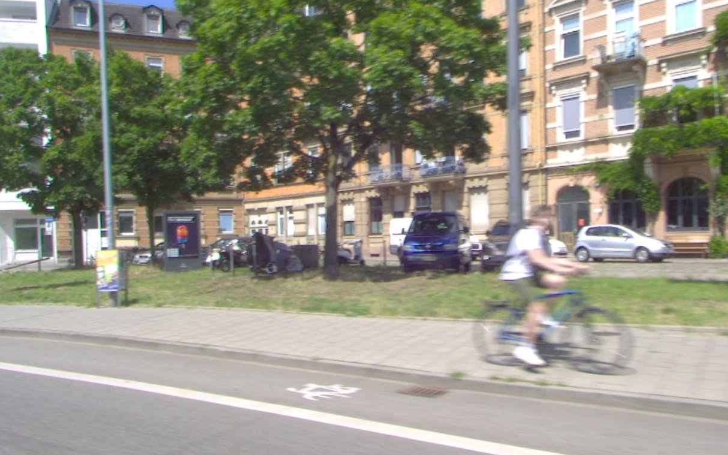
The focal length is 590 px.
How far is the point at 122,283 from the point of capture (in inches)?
535

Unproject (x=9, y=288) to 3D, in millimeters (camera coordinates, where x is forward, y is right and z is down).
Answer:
(20058, -11630, 1962)

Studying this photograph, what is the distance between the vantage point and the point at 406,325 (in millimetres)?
9627

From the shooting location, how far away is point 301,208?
42672 mm

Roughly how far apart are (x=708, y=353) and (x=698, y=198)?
20.5 meters

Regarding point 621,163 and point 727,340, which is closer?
point 727,340

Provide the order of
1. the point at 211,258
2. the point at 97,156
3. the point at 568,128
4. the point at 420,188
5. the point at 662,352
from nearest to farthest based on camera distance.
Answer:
the point at 662,352 < the point at 211,258 < the point at 97,156 < the point at 568,128 < the point at 420,188

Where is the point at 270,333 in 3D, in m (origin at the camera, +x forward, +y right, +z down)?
(9.46, -1.48, 1.62)

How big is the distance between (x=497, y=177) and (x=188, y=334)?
2387 centimetres

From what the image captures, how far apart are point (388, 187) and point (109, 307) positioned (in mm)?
24361

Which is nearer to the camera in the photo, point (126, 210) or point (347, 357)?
point (347, 357)

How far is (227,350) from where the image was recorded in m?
8.46

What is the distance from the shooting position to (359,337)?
8829 millimetres

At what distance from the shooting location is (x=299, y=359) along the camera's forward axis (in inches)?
304

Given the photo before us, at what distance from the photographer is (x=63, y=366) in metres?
8.06

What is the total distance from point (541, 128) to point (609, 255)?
8556mm

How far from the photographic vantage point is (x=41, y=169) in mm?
28480

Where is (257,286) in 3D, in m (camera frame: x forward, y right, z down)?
(16.46, -2.93, 1.59)

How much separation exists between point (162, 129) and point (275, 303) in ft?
52.1

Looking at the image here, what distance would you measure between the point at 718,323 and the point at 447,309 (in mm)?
4263

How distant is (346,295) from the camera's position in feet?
43.7

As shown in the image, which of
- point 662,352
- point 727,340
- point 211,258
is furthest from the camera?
point 211,258

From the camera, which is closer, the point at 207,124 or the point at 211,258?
the point at 207,124
